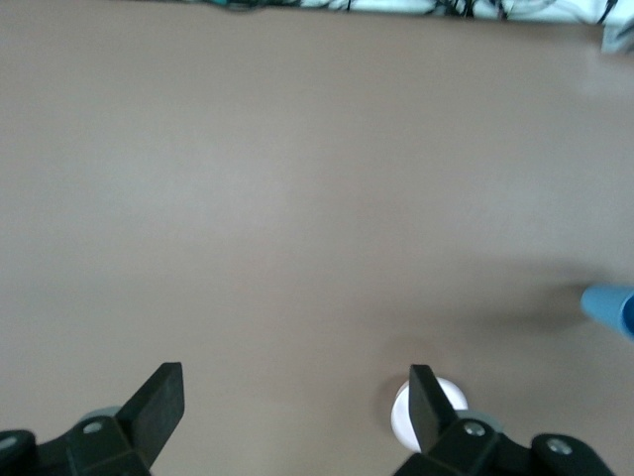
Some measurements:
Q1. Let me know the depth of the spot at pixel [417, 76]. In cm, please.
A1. 62.8

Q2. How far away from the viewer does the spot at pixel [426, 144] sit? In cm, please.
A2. 63.3

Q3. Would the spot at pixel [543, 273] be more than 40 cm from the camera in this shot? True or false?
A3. True.

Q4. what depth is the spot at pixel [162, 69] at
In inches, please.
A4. 25.3

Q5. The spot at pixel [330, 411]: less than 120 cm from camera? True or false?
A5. True.

